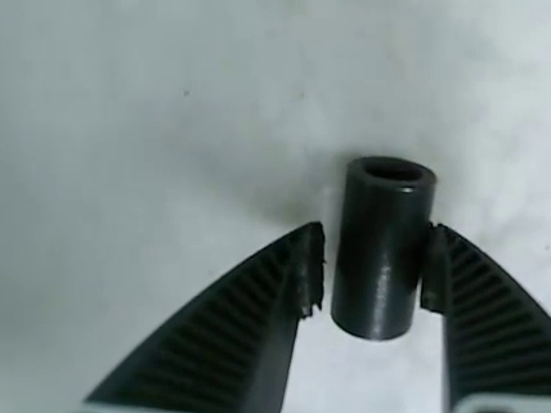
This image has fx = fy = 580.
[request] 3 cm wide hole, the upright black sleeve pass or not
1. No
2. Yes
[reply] 2
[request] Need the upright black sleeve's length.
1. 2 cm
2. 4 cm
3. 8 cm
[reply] 2
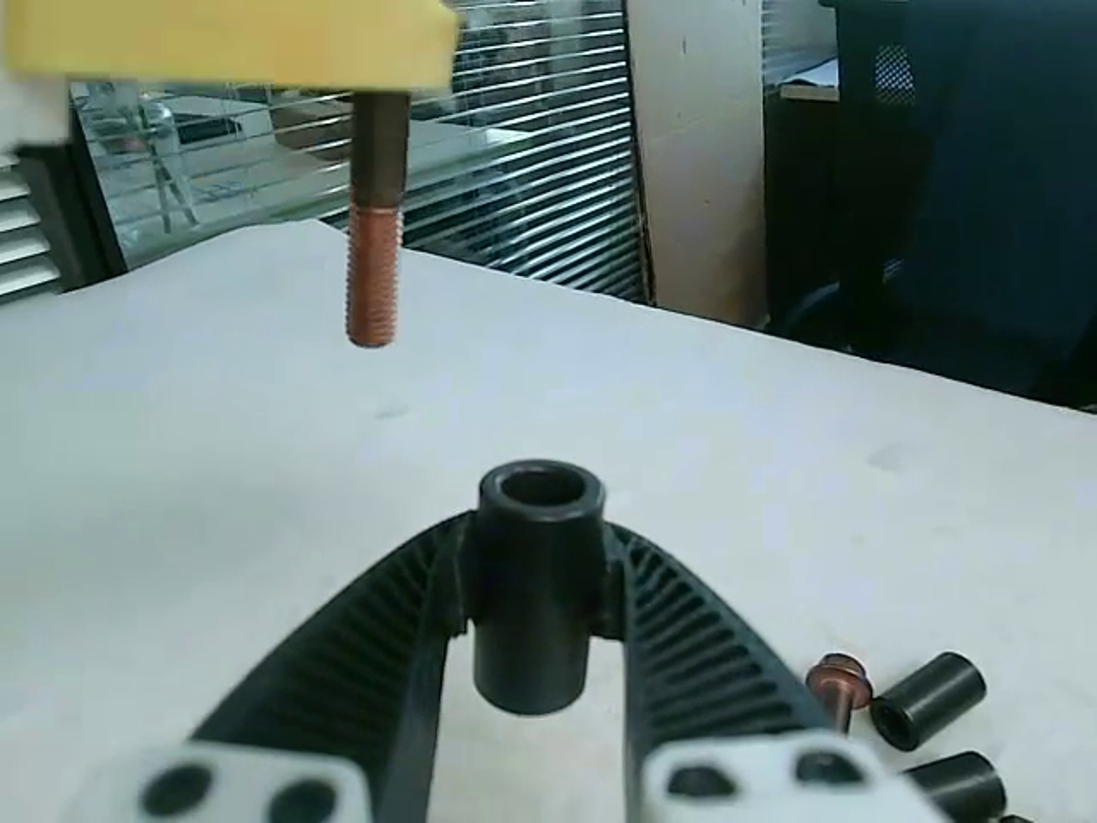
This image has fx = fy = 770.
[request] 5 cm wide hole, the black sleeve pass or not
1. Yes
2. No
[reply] 1
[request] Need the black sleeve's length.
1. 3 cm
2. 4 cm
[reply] 2
